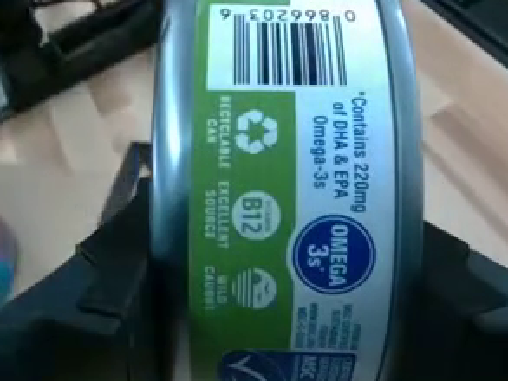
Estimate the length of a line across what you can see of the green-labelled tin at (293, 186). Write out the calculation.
Actual span ~ 3.1 cm
Endpoints: (155, 186), (420, 186)
Span in the image = 420 - 155 = 265 px
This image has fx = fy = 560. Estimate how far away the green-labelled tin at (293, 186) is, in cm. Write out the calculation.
Depth = focal length * actual span / span in the image = 560 * 3.1 / 265 = 6.6 cm
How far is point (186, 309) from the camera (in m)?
0.067
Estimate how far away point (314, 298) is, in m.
0.066
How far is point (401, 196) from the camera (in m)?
0.065
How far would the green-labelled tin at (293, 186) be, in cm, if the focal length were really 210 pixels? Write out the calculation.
Depth = focal length * actual span / span in the image = 210 * 3.1 / 265 = 2.5 cm
